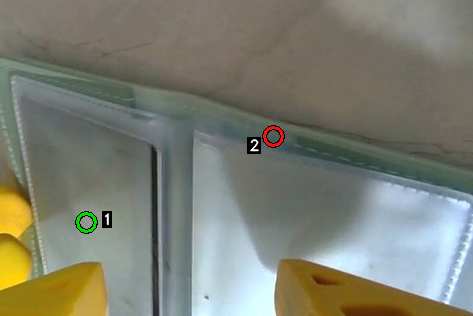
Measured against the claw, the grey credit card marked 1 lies left.
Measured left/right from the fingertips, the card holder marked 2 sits 1.7 cm right.
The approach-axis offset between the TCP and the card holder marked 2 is 0.9 cm.
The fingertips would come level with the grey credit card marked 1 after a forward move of 3.7 cm.
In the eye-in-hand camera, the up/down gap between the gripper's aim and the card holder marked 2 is 3.2 cm up.
